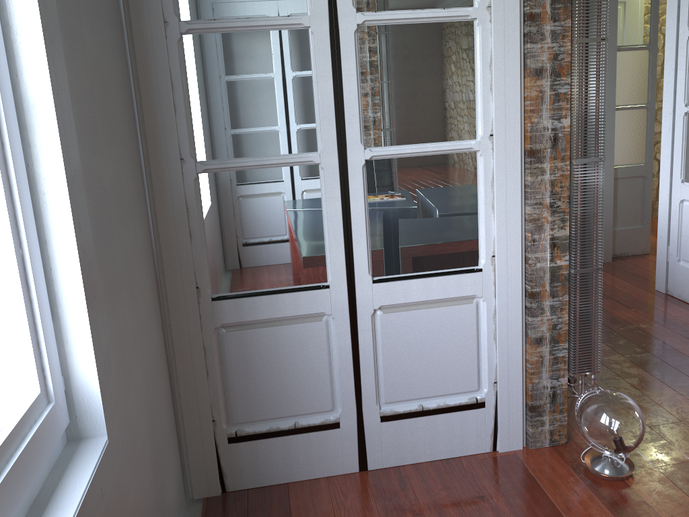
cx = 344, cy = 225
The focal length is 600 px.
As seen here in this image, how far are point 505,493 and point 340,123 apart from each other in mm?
1369

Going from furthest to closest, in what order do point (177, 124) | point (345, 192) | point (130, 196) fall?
point (345, 192)
point (177, 124)
point (130, 196)

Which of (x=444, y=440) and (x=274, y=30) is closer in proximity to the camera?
(x=274, y=30)

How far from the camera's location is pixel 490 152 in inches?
80.4

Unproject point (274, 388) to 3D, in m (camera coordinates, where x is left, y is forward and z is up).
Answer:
(0.25, 2.10, -0.58)

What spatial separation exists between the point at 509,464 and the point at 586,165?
112 centimetres

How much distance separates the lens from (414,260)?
209 cm

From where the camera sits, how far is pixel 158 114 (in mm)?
1848

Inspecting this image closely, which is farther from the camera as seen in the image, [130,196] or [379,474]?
[379,474]

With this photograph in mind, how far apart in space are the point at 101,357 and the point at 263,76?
3.37 feet

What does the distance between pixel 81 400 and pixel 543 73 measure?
1.68 m

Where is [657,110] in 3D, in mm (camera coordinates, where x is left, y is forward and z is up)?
(-3052, 5818, 1117)

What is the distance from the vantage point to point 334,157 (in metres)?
1.97

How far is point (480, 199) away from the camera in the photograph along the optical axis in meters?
2.08

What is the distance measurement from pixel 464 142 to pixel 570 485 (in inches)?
48.5

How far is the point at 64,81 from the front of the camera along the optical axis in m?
1.16

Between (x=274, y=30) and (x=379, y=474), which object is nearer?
(x=274, y=30)

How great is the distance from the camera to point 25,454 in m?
1.00

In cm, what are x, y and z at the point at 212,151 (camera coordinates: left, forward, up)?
(42, 192, 24)

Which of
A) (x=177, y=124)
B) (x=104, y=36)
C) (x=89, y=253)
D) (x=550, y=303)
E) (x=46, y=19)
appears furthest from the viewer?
(x=550, y=303)

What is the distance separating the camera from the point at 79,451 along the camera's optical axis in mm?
1203

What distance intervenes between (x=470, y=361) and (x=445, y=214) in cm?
56

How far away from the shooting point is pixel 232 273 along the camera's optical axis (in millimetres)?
2003
